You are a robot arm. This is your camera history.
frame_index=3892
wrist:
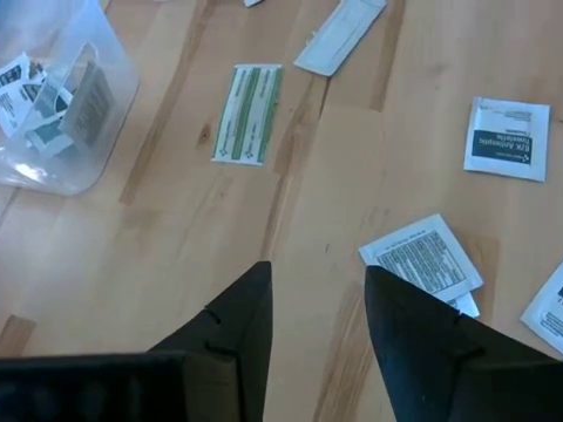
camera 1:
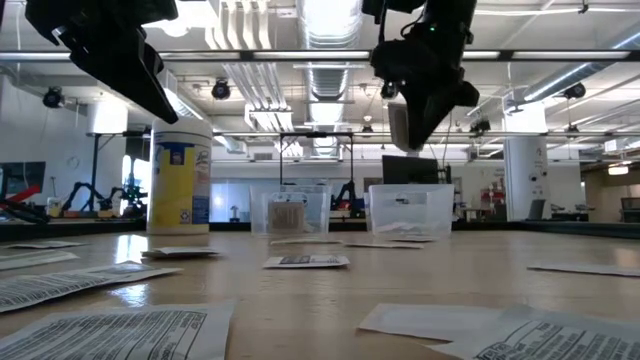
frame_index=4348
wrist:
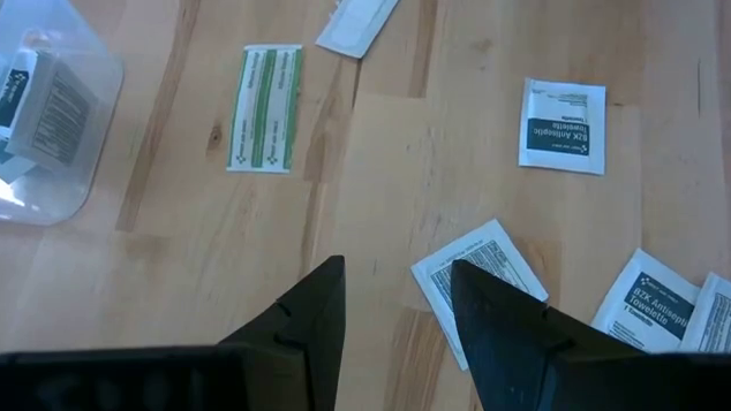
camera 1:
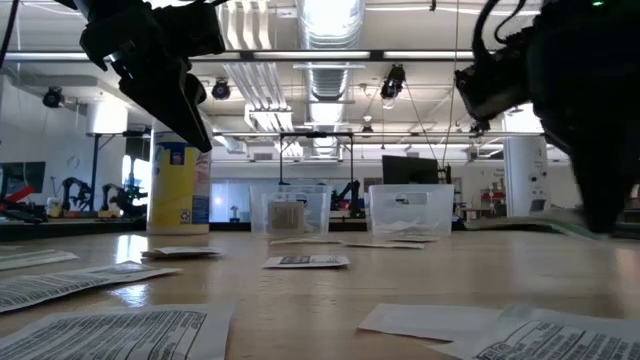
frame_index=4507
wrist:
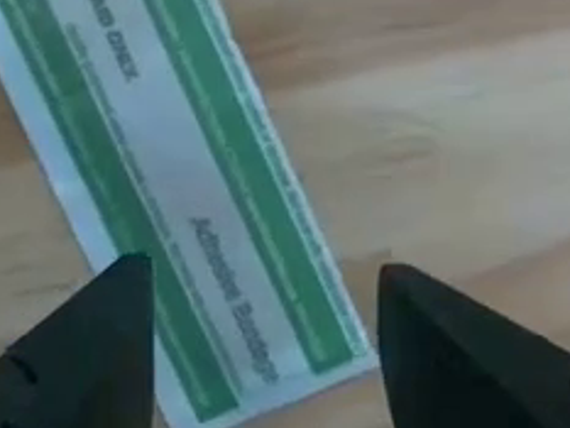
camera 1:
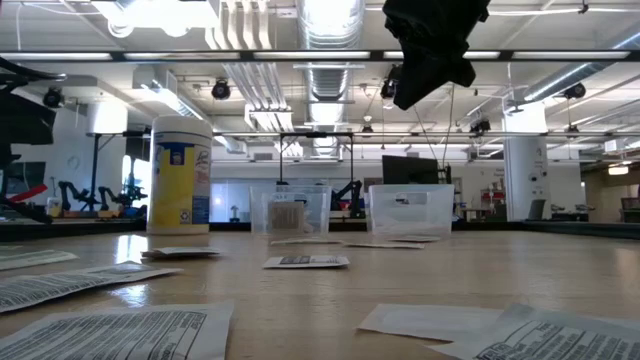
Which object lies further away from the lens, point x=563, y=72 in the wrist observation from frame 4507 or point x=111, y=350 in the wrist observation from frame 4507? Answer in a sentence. Point x=563, y=72 in the wrist observation from frame 4507, it's more distant.
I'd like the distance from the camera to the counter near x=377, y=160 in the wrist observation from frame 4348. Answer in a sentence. It's roughly 0.226 m from the lens.
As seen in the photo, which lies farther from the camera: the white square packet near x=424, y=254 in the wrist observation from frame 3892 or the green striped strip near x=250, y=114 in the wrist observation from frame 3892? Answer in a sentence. That's the green striped strip.
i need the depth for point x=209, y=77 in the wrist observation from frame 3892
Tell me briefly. About 0.312 m.
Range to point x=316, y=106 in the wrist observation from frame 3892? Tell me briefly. Around 0.286 m.
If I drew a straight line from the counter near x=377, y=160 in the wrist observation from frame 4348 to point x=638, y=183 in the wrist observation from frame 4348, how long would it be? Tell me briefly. Roughly 0.152 m.
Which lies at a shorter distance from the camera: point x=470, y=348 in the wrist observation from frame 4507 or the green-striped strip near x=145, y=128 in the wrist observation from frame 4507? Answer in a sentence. The nearer one is point x=470, y=348 in the wrist observation from frame 4507.
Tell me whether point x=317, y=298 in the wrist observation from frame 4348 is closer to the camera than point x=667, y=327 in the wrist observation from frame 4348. yes
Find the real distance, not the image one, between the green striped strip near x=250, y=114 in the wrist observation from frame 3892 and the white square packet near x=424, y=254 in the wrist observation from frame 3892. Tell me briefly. About 0.162 m, straight-line.
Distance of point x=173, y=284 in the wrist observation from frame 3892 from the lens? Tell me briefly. 0.254 m, roughly.
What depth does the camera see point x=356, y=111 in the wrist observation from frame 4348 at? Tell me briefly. 0.235 m or so.
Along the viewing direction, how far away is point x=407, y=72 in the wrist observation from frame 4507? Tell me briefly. Depth: 0.121 m.
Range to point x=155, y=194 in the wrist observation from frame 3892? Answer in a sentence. The depth is 0.281 m.
